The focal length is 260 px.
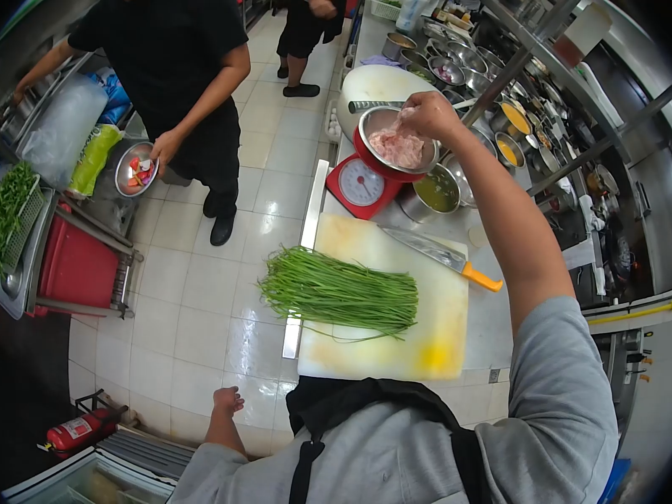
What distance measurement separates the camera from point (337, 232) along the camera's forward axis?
0.550 metres

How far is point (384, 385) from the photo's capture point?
308 mm

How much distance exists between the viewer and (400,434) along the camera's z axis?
0.796ft

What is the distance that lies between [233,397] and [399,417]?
472mm

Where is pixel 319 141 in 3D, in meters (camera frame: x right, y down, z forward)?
(-0.106, -0.732, 1.607)

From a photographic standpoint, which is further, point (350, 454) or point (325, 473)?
point (350, 454)

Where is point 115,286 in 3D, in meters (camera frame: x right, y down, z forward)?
(-1.308, 0.192, 1.114)

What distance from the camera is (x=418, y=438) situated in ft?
0.725

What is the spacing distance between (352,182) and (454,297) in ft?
1.171

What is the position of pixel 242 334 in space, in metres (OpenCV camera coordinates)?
(-0.485, 0.426, 1.236)

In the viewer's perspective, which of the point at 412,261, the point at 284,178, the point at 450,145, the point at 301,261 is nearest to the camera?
the point at 450,145

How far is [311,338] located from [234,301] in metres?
0.930

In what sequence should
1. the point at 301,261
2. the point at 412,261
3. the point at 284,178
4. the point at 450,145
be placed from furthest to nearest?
the point at 284,178, the point at 412,261, the point at 301,261, the point at 450,145

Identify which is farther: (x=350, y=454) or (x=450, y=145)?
(x=450, y=145)

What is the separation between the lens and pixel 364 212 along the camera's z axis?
0.580 metres

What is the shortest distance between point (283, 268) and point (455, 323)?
0.412m

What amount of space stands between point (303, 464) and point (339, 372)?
288 mm

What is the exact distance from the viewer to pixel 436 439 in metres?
0.207

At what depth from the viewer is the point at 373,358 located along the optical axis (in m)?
0.492

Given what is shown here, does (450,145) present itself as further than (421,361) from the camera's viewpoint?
No

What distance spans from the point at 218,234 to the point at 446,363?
122.5cm

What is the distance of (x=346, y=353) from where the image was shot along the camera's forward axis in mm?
485

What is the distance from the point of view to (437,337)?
0.526m
